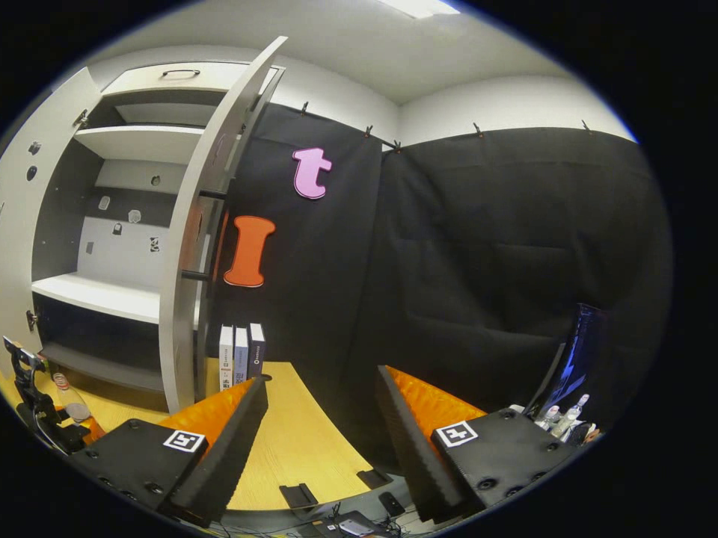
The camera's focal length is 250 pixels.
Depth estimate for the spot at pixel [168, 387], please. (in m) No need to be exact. 0.18
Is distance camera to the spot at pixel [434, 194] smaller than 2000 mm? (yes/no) Yes
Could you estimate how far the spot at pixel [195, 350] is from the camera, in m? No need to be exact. 0.43
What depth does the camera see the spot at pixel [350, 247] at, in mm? 1167
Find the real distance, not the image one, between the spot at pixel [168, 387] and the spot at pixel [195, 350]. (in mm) 307
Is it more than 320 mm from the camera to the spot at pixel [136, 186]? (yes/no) Yes
